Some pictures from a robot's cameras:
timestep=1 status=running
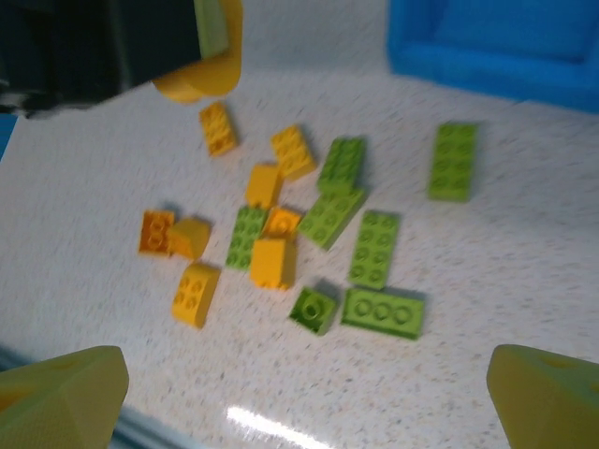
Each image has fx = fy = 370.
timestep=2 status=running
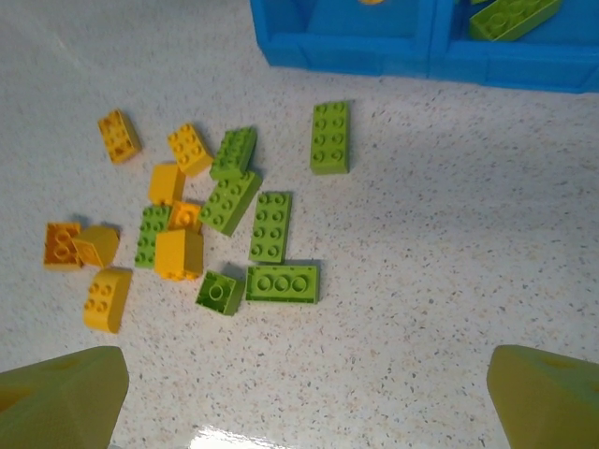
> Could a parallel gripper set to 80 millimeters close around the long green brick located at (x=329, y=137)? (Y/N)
Y
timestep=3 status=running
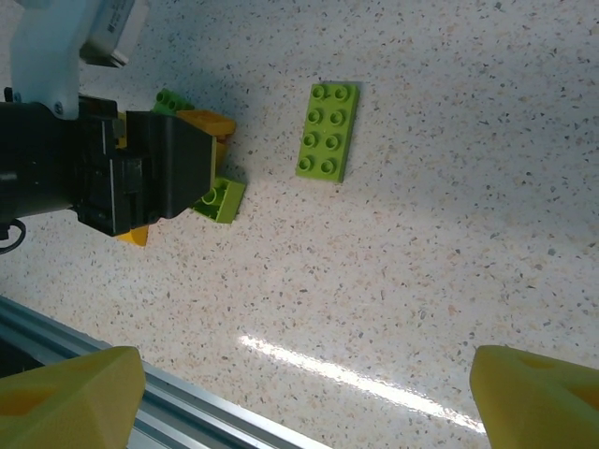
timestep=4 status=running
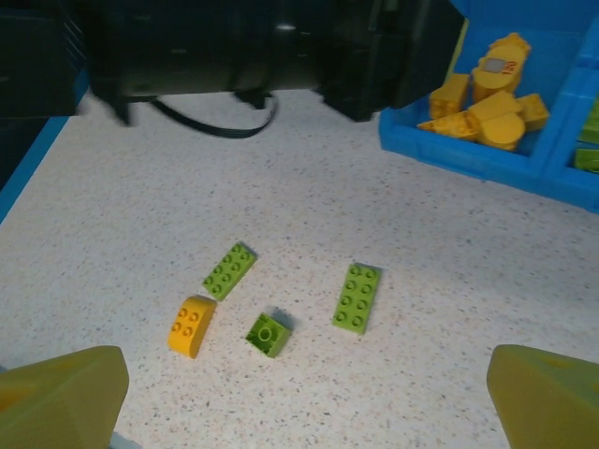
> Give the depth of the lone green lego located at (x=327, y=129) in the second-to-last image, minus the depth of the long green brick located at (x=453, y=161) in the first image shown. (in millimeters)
-57 millimeters
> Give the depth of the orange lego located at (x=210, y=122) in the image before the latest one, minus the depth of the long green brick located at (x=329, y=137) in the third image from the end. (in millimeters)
-63 millimeters
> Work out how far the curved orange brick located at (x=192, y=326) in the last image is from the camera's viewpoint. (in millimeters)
392 millimeters
